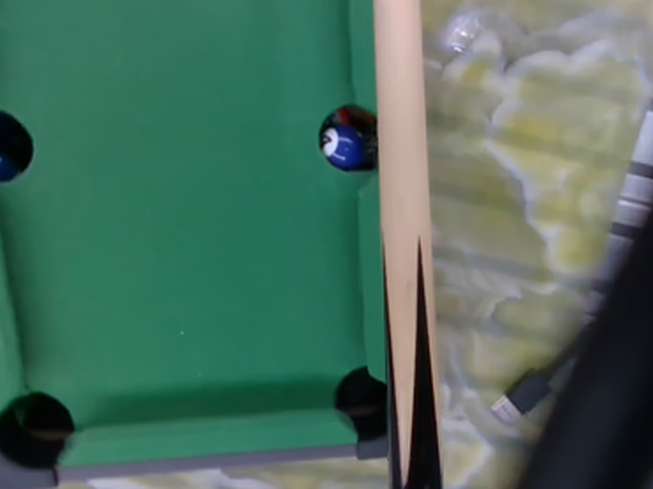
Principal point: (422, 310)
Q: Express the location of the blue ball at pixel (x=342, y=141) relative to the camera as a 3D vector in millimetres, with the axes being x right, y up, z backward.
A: (-42, 90, -422)
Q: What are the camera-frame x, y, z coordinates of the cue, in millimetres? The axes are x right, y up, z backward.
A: (-3, 27, -167)
